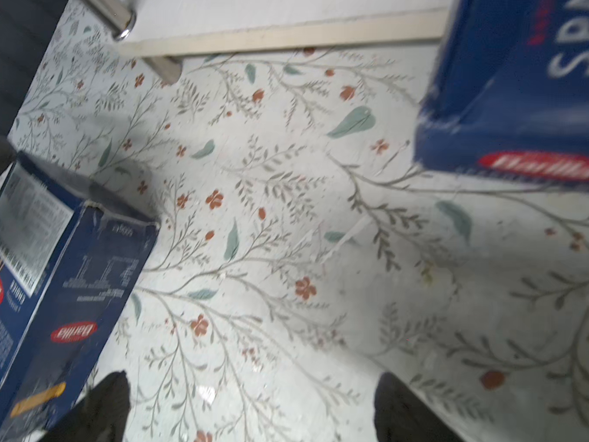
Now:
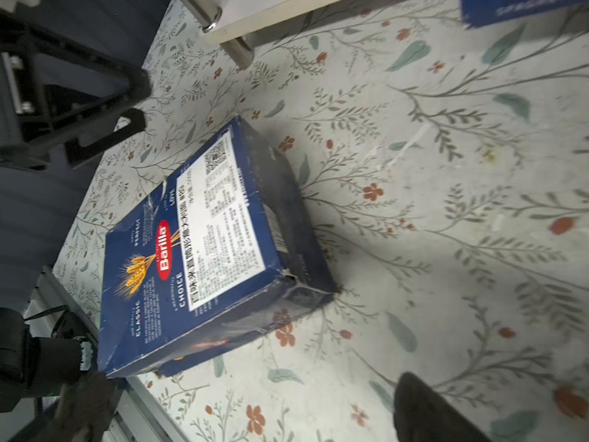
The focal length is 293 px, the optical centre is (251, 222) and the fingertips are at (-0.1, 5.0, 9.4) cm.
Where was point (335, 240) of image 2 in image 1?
[263, 340]
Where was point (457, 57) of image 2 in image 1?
[402, 140]
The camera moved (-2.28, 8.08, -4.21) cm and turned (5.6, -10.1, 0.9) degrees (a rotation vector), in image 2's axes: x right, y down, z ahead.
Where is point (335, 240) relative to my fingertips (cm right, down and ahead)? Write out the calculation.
In image 1: (263, 340)
Lens distortion: small
With the camera's turn undone = (263, 340) rotated by (-5.6, 10.1, -0.9) degrees = (320, 378)
Shift in y = 378 - 240 = 138 px
Pixels from centre = 378 - 222 = 156 px
Depth = (focal length * move down - pixels from centre * move ahead) / shift = (293 * 8.08 - 156 * (-4.21)) / 138 = (2367.44 - (-656.76)) / 138 = 3024.2 / 138 = 21.9 cm
Right of the camera = (x - centre x) * depth / focal length = (335 - 251) * 21.9 / 293 = 6.3 cm
Down from the camera = (y - centre y) * depth / focal length = (240 - 222) * 21.9 / 293 = 1.3 cm
Offset = (right, down, depth) - fingertips = (6.3, 1.3, 21.9) - (-0.1, 5.0, 9.4) = (6.4, -3.7, 12.5) cm
Would the fingertips close on that exact spot? no
